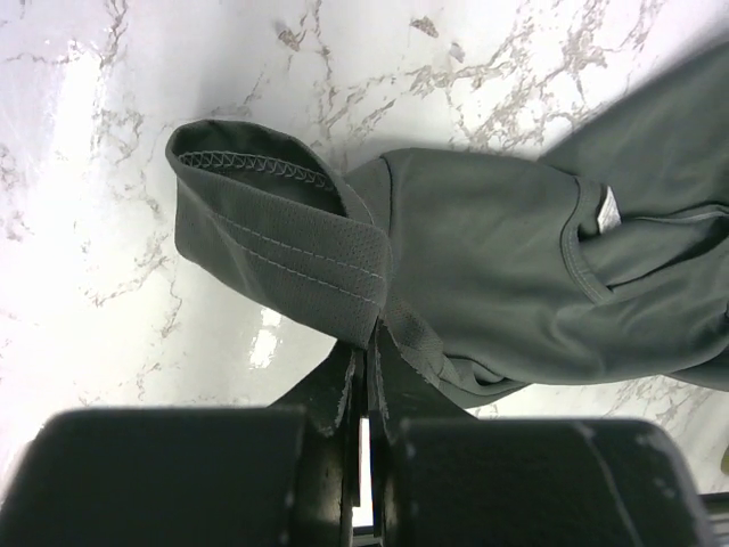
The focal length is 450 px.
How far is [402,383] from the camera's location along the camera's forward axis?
9.3cm

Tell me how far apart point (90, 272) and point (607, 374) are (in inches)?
12.43

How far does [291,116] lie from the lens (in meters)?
0.192

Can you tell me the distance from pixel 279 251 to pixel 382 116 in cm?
11.4

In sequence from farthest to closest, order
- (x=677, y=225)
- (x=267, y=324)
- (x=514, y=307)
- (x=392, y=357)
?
(x=677, y=225) > (x=514, y=307) > (x=267, y=324) > (x=392, y=357)

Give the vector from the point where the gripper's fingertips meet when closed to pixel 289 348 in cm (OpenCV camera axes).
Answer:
(-4.2, 2.0, 8.9)

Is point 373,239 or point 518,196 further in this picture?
point 518,196

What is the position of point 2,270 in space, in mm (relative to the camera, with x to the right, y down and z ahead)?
(-145, -2, 174)

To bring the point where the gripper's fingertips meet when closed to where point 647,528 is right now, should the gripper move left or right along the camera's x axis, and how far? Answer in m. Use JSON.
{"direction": "right", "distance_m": 0.020}

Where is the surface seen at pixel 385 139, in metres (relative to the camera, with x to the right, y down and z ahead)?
(0.007, -0.065, 0.213)

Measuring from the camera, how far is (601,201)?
0.265 meters

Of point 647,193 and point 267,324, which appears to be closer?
point 267,324

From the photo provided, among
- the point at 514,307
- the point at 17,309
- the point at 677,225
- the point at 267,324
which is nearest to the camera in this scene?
the point at 17,309

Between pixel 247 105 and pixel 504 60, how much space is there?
128mm

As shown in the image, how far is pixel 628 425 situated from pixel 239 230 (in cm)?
11.0

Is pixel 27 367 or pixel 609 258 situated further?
pixel 609 258

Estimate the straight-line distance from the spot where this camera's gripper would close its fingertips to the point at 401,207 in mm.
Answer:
93

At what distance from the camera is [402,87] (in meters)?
0.206

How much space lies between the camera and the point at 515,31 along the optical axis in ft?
0.710

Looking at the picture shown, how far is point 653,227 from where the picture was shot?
0.283 metres

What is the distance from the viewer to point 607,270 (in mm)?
281

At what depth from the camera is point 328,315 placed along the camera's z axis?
0.404ft

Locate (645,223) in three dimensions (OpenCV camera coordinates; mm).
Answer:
(175, -33, 281)

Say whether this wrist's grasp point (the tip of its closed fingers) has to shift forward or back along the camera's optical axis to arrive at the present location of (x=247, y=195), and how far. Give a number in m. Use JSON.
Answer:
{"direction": "back", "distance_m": 0.027}

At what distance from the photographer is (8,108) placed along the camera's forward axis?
155mm

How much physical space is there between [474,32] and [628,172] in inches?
5.36

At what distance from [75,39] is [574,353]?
1.014ft
